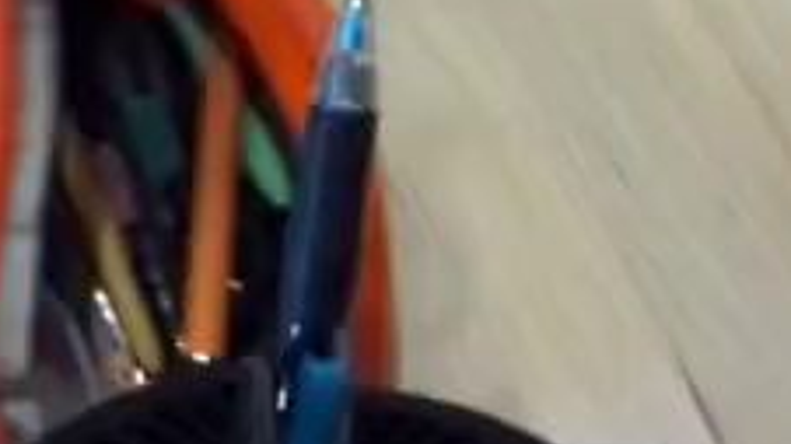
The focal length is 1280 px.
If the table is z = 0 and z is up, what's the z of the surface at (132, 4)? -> ~4.9 cm
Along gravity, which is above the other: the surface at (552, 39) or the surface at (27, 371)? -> the surface at (27, 371)
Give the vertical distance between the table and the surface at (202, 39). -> ~3.9 cm
